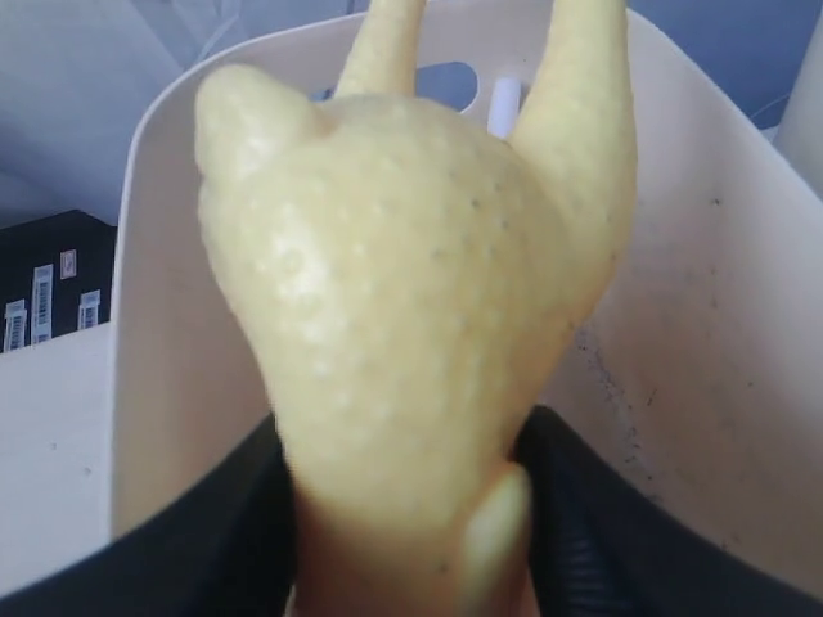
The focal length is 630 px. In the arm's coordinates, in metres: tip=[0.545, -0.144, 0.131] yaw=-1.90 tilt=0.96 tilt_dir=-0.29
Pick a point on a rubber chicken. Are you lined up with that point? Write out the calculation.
Rubber chicken: pixel (409, 260)
Going straight down, the gripper lands at: (418, 448)
Gap right in the picture ≈ 0.001 m
Gap up in the picture ≈ 0.004 m
Picture right, in the arm's axes = (cos(yaw), sin(yaw)) = (cos(-1.90), sin(-1.90)) = (-0.323, -0.946)
Picture up, in the arm's axes = (-sin(yaw), cos(yaw)) = (0.946, -0.323)
Move = gap right × picture right + gap up × picture up = 0.001 × (-0.323, -0.946) + 0.004 × (0.946, -0.323) = (0.003, -0.002) m
Target = tip + move = (0.545, -0.144) + (0.003, -0.002) = (0.548, -0.146) m
Distance to move = √(0.003² + (-0.002)²) = 0.004 m
Lined up (within 0.02 m)? 0.004 < 0.02, so yes
